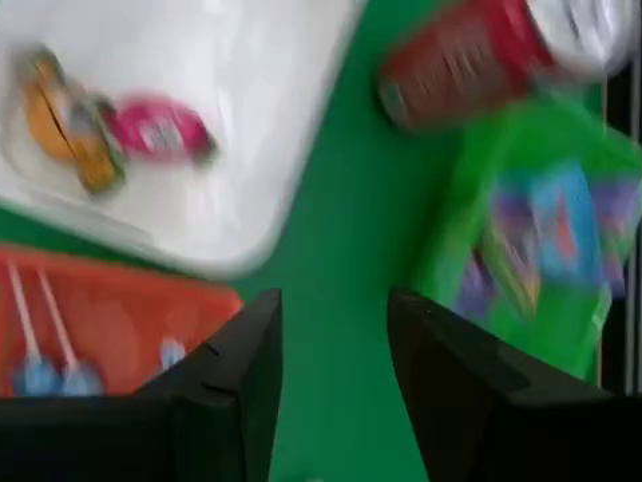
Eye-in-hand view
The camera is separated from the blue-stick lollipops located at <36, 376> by 20.3 cm.
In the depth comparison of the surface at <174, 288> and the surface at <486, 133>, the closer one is the surface at <174, 288>.
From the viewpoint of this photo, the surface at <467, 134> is 30.4 cm away.
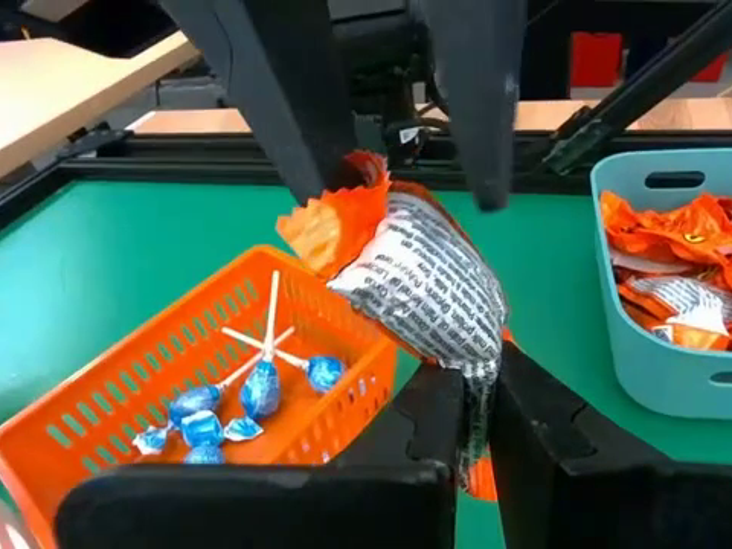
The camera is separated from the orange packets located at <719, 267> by 22.7 cm.
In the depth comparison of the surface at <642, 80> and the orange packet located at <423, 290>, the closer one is the orange packet located at <423, 290>.
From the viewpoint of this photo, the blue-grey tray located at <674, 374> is 19.1 cm away.
